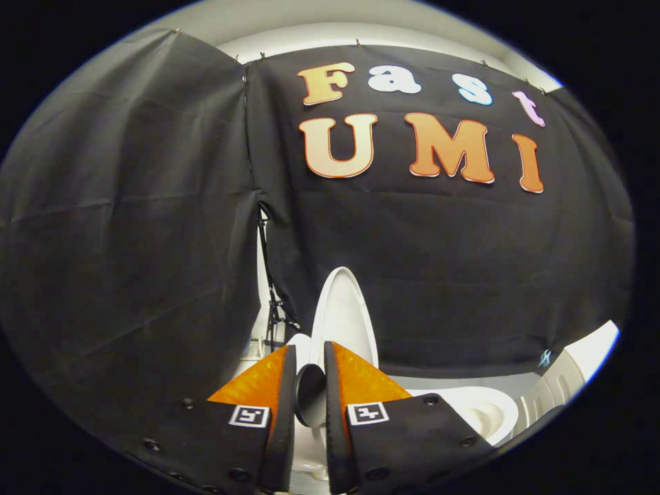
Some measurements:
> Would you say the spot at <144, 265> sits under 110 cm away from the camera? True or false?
true
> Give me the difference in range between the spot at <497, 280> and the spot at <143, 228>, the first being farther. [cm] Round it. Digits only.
37
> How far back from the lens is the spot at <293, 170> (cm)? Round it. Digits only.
102
